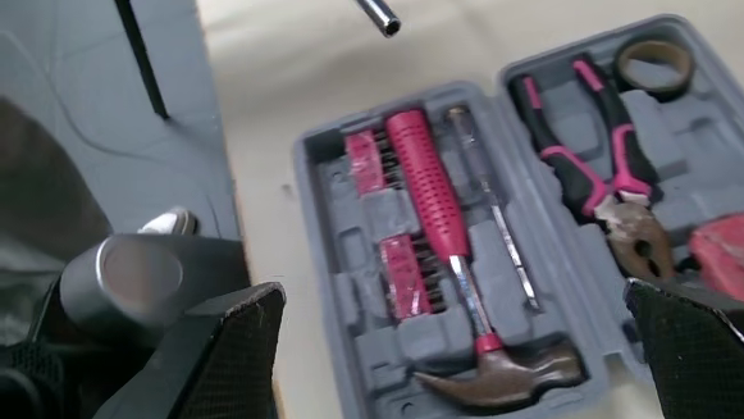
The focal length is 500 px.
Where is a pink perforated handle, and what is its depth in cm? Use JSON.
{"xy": [407, 131], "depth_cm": 29.8}
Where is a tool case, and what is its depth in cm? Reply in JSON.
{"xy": [730, 154], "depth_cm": 26.4}
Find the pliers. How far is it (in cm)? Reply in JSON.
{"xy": [619, 204], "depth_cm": 25.8}
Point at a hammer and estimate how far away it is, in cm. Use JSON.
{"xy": [505, 383], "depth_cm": 22.8}
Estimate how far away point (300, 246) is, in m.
0.29
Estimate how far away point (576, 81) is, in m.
0.30
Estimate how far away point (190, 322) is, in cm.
7.5
